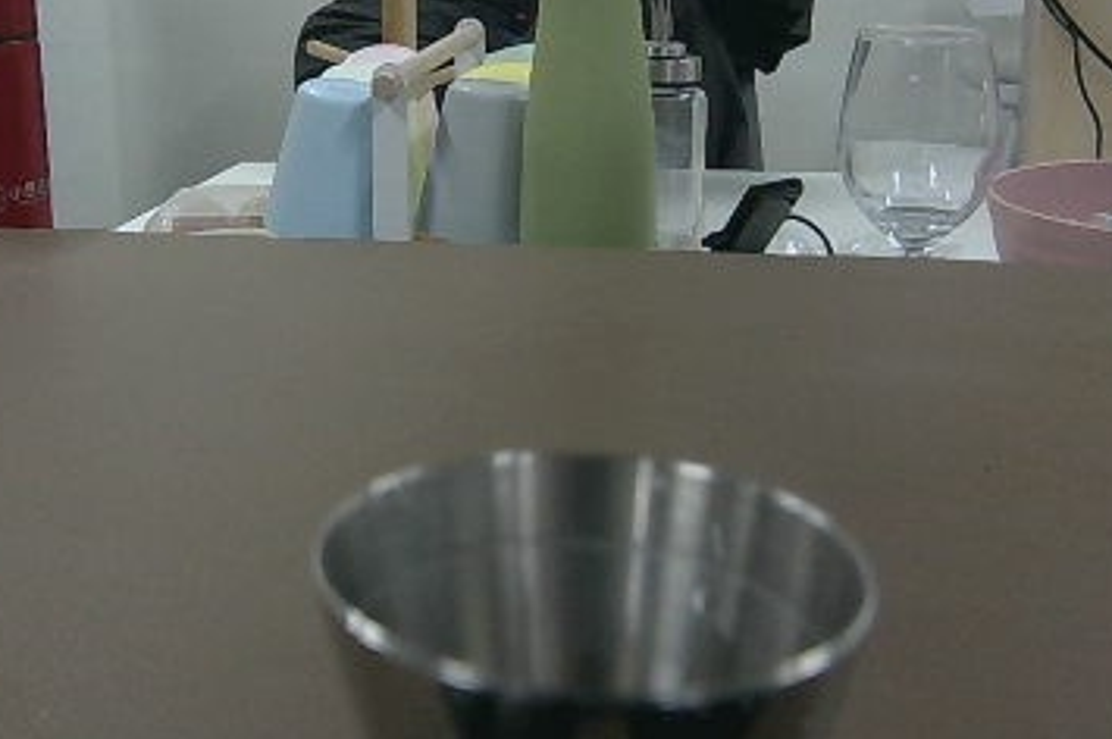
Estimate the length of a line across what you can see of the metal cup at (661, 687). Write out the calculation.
True span ~ 4.5 cm
Edge pixels: (349, 687), (844, 687)
Span in pixels = 844 - 349 = 495 px
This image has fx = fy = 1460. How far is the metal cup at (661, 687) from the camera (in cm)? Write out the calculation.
Distance from the camera = focal length * true span / span in pixels = 1460 * 4.5 / 495 = 13.3 cm
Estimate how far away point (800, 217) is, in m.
1.045
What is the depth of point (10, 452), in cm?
45.7
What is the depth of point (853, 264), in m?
0.641
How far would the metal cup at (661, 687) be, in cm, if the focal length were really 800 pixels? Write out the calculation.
Distance from the camera = focal length * true span / span in pixels = 800 * 4.5 / 495 = 7.3 cm
